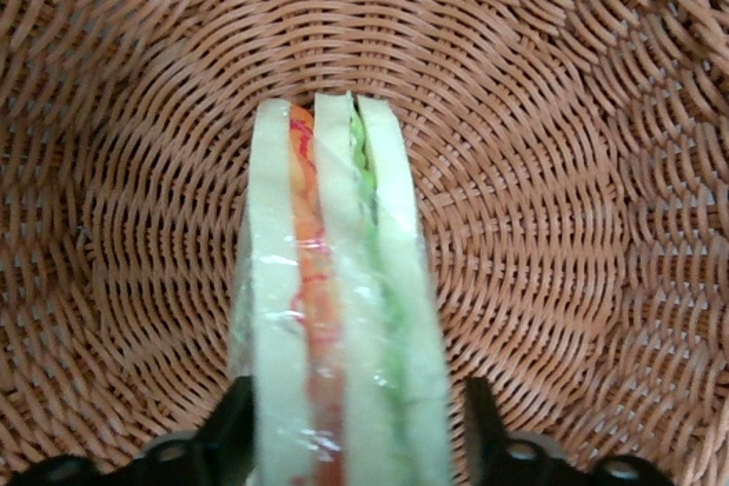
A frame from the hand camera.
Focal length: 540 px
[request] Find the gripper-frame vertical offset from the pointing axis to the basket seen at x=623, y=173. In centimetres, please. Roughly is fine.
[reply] 7 centimetres up
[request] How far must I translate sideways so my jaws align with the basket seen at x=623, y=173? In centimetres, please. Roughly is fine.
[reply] 10 centimetres right
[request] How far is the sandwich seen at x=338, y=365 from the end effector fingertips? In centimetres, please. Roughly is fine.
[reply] Approximately 4 centimetres
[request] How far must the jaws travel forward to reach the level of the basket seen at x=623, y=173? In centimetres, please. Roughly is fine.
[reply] Approximately 6 centimetres
